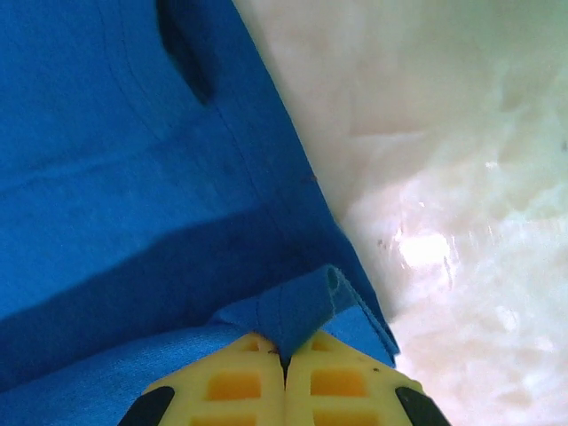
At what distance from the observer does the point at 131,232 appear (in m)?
0.120

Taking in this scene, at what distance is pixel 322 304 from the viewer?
0.310 feet

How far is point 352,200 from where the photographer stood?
115 millimetres

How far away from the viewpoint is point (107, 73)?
99 mm

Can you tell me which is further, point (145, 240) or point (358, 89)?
point (145, 240)

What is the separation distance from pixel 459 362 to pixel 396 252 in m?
0.061

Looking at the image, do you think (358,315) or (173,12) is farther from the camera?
(358,315)

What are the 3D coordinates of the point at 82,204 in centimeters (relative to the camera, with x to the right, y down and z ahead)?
(-6.8, -0.4, 11.6)

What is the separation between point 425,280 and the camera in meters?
0.126

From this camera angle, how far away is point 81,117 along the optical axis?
10.4 centimetres

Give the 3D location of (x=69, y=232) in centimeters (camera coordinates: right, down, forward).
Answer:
(-7.5, 0.6, 12.1)

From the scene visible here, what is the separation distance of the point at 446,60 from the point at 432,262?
6.6 centimetres

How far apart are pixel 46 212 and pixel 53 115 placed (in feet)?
0.112

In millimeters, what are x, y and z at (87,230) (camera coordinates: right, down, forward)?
(-68, 5, 120)

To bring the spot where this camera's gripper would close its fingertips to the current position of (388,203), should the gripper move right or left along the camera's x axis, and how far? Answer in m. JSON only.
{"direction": "right", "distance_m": 0.034}

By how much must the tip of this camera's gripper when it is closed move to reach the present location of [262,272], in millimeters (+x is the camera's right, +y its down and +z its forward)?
(-8, -15, 31)

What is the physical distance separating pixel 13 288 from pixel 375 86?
14.6 cm

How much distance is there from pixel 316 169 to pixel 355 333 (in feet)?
0.201

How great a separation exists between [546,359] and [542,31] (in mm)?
122

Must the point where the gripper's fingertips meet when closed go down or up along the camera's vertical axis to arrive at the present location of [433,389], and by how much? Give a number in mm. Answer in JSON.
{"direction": "down", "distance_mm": 39}

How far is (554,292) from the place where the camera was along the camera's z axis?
0.126 metres

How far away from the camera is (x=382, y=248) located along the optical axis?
122 millimetres

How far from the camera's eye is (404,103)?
102 mm

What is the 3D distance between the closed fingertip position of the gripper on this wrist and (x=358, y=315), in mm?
40
